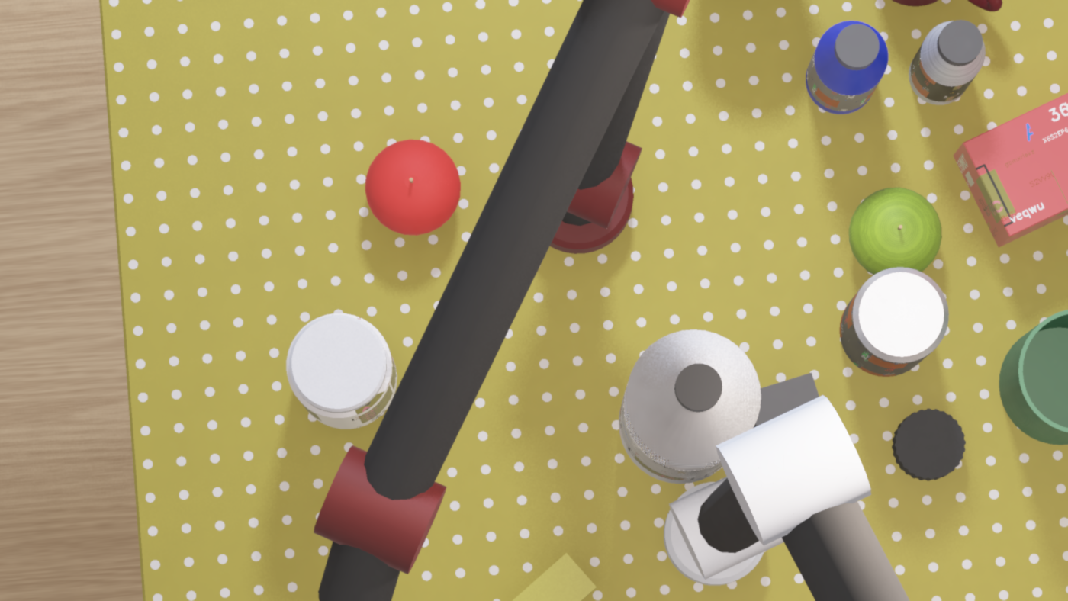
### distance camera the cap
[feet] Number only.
9

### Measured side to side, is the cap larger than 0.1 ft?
yes

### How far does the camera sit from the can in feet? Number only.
9

